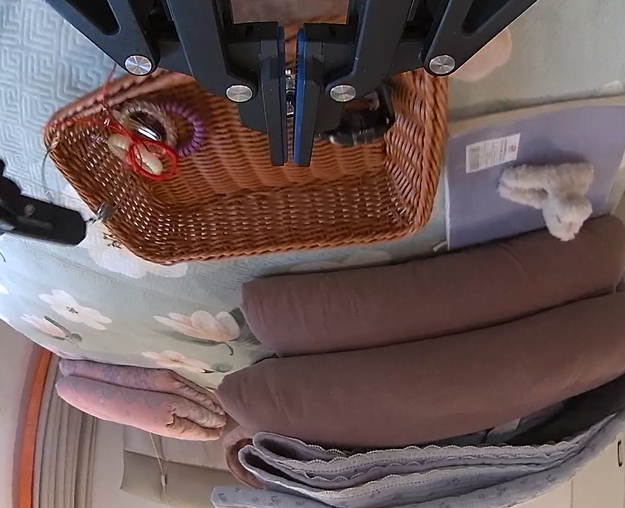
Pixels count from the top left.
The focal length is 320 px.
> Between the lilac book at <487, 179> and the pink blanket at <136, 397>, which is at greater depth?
Probably the pink blanket.
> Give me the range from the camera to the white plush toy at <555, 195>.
Approximately 245 millimetres.
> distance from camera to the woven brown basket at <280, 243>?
It's 290 millimetres away.
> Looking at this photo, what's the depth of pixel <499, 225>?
344 millimetres, roughly.
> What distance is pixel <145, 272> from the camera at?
Maybe 441 millimetres.
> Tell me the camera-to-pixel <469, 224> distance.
343 millimetres or so.
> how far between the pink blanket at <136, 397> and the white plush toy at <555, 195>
Best guess: 1185 millimetres.
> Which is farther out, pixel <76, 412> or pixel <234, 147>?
The more distant is pixel <76, 412>.
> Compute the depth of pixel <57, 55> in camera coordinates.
It's about 164 millimetres away.
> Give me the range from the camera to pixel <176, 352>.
Roughly 771 millimetres.
